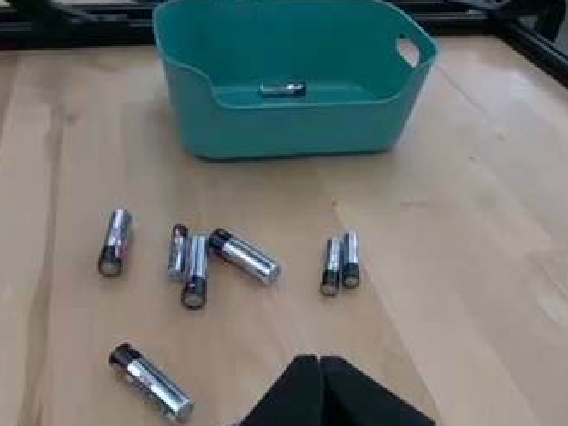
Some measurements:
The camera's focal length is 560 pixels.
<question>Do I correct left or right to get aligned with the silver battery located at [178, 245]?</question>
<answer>Left.</answer>
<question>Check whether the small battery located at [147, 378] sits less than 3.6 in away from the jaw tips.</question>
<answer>No.</answer>
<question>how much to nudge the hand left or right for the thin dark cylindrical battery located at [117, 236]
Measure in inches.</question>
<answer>4.1 in to the left.</answer>
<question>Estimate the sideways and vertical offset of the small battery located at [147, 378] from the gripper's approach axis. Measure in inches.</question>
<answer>2.7 in to the left, then 3.2 in down.</answer>
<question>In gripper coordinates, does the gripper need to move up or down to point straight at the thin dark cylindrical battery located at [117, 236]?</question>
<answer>Down.</answer>
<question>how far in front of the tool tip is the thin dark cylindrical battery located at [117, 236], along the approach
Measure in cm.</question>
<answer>23.0 cm.</answer>
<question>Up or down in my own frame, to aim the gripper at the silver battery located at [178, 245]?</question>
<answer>Down.</answer>
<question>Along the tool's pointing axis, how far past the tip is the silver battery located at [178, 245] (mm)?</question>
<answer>228 mm.</answer>
